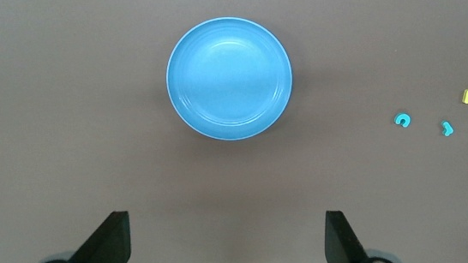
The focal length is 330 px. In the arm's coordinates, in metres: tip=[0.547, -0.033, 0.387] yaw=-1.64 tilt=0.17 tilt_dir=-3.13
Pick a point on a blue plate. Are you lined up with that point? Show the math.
Blue plate: pixel (229, 78)
Spot straight below the gripper: (239, 70)
Gap right in the image ~ -0.017 m
Gap up in the image ~ -0.012 m
Image right, in the arm's axes = (cos(yaw), sin(yaw)) = (cos(-1.64), sin(-1.64)) = (-0.069, -0.998)
Image up, in the arm's axes = (-sin(yaw), cos(yaw)) = (0.998, -0.069)
Move = gap right * image right + gap up * image up = -0.017 * (-0.069, -0.998) + (-0.012) * (0.998, -0.069) = (-0.011, 0.018) m
Goal = tip + move = (0.547, -0.033) + (-0.011, 0.018) = (0.536, -0.015) m
Length of the move = sqrt((-0.011)**2 + 0.018**2) = 0.021 m
Lined up (within 0.02 m)? 0.021 >= 0.02, so no
